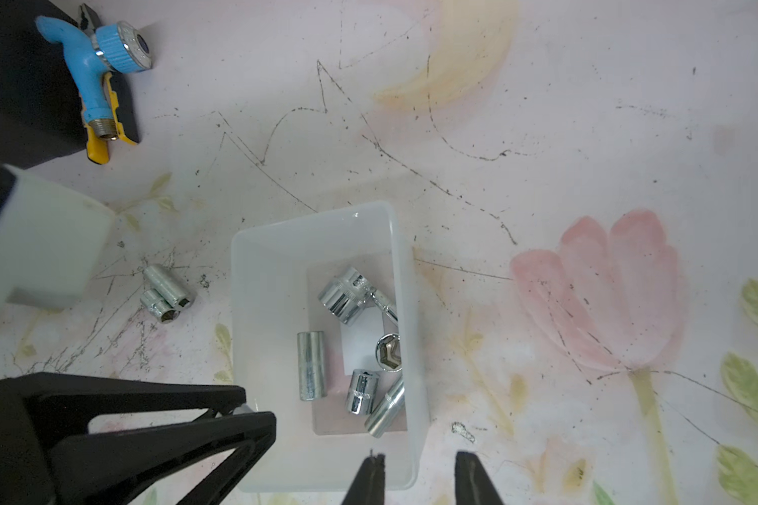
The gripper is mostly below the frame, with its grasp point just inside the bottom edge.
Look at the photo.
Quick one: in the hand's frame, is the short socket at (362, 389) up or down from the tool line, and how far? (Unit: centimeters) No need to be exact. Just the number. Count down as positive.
8
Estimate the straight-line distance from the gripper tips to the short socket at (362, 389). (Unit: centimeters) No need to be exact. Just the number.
15
